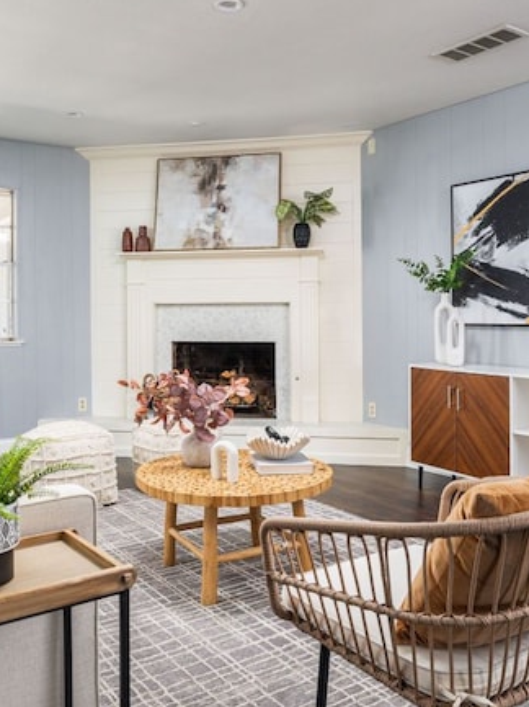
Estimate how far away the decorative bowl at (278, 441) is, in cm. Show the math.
Opposite edges: (248, 441), (308, 443)
Real size ≈ 26.6 cm
Size in pixels = √((308 − 248)² + (443 − 441)²) = 60 px
Focal length ≈ 670 px
Distance = focal length × real size / size in pixels = 670 × 26.6 / 60 = 297.0 cm
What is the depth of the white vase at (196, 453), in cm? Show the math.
Opposite edges: (195, 433), (195, 468)
Real size ≈ 16.0 cm
Size in pixels = 468 − 433 = 35 px
Distance = focal length × real size / size in pixels = 670 × 16.0 / 35 = 306.3 cm
